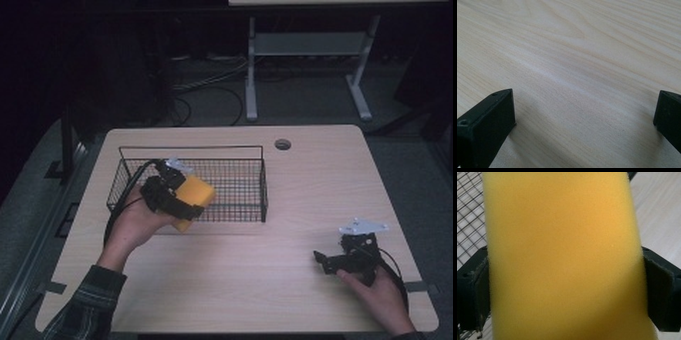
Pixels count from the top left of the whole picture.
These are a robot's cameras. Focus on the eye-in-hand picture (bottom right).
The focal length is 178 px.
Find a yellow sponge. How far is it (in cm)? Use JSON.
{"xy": [561, 250], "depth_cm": 7.7}
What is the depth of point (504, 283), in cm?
7.6
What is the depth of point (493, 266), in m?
0.078
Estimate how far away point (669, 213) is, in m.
0.243
